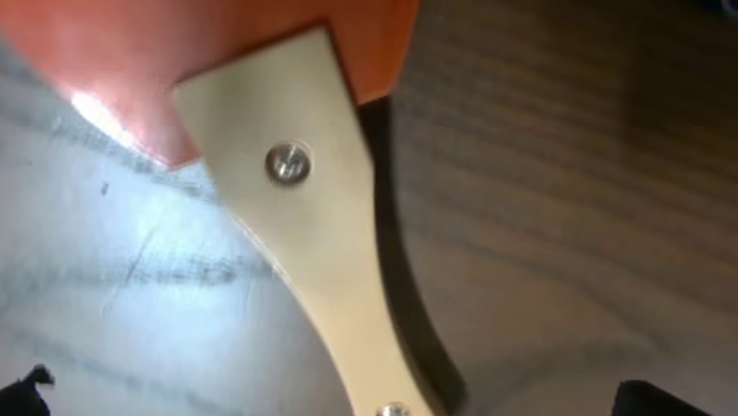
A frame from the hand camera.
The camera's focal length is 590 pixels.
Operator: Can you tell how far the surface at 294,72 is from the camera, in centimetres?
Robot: Roughly 11.7 cm
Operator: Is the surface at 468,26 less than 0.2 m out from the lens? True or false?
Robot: True
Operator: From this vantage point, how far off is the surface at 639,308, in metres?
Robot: Roughly 0.162 m
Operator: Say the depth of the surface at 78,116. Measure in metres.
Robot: Roughly 0.132 m
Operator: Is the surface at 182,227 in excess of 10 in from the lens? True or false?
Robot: False
